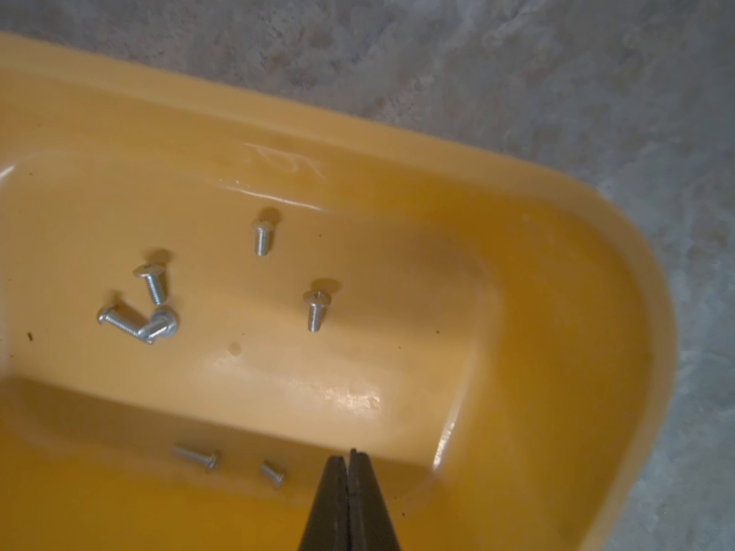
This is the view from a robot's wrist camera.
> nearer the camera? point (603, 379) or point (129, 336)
point (603, 379)
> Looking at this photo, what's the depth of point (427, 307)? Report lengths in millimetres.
139
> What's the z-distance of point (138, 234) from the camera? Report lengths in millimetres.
126
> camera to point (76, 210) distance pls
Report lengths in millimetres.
122
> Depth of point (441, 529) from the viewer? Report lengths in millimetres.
137
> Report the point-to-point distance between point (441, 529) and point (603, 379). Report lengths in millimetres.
100
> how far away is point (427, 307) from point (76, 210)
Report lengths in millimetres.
154
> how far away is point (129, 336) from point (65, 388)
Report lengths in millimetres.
46
